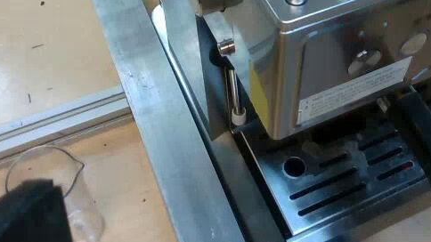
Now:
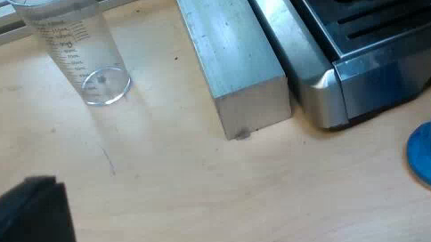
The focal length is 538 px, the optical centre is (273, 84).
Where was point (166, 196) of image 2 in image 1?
out of view
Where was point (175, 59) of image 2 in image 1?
[144, 201]
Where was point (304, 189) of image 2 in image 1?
out of view
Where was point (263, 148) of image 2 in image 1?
out of view
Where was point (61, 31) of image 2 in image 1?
hidden
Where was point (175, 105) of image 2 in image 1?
out of view
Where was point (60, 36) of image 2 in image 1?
hidden
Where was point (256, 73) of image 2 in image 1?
out of view
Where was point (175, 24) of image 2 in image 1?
[141, 161]
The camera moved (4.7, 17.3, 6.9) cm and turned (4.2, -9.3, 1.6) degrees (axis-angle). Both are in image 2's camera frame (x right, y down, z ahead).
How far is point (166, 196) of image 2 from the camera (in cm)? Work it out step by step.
Match in image 1: out of view, so can't triangulate
Estimated depth ≈ 37.5 cm
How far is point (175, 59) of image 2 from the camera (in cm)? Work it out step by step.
Match in image 1: (144, 201)
Lens distortion: small
Corrected for the turn = (144, 201) rotated by (-4.2, 9.3, -1.6) degrees = (236, 242)
Shift in y = 242 - 59 = 183 px
Pixels from centre = 242 - 84 = 158 px
Depth = (focal length × move down - pixels from centre × move ahead) / shift = (538 × 17.3 - 158 × 6.9) / 183 = (9307.4 - 1090.2) / 183 = 8217.2 / 183 = 44.9 cm
